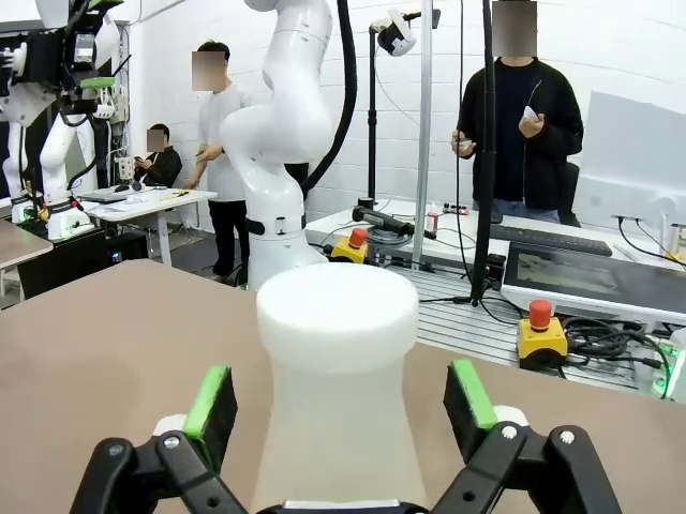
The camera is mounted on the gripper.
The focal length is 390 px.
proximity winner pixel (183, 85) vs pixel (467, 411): pixel (467, 411)
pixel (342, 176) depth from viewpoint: 300.1 centimeters
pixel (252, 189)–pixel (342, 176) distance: 238.9 centimeters
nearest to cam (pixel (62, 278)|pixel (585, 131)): pixel (585, 131)
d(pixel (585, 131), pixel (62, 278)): 223.8 centimeters
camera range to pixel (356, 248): 93.9 centimeters
